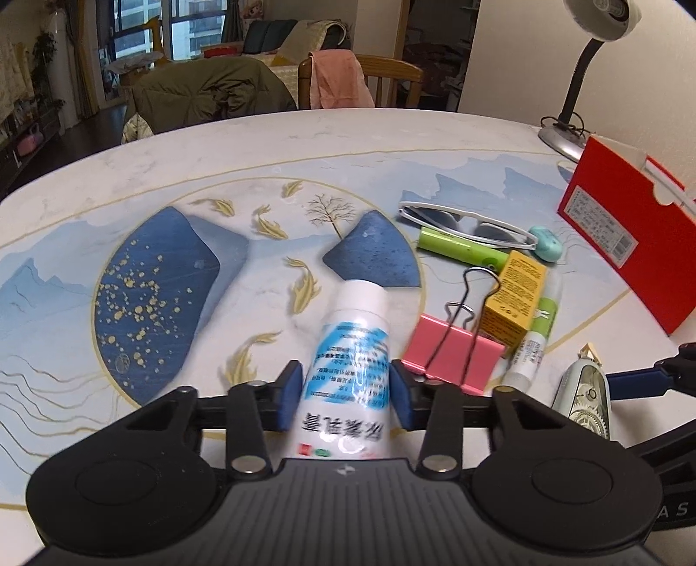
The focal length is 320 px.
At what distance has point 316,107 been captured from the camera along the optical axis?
935mm

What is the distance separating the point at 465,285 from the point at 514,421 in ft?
0.55

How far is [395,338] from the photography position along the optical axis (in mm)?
194

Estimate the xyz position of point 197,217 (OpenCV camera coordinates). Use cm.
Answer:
(-12.8, -6.4, 25.9)

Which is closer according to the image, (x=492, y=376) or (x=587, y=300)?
(x=492, y=376)

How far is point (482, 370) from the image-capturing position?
0.535 ft

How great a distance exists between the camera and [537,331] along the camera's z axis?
0.18 m

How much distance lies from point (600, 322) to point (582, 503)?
248 millimetres

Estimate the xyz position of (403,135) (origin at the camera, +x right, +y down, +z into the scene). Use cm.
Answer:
(8.2, -21.8, 42.0)

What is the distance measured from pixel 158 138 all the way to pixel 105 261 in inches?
10.79

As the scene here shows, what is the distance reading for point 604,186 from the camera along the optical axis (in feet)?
0.83

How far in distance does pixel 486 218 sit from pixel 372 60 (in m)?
0.99

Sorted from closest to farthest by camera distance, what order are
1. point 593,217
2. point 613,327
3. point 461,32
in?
point 613,327, point 593,217, point 461,32

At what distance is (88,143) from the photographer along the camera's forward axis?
2.19 metres

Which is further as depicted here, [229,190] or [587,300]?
[229,190]

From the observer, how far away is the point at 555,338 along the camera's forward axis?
200 mm

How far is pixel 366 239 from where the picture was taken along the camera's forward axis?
0.831 ft

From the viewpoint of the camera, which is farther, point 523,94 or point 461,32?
point 461,32

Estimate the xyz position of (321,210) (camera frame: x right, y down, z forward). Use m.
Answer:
(-0.020, -0.068, 0.275)

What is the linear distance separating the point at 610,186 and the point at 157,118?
116.5 cm

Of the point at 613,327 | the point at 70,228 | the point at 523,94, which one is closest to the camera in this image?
the point at 613,327

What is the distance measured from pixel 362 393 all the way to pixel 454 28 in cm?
474.3

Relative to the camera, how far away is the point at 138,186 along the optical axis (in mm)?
292
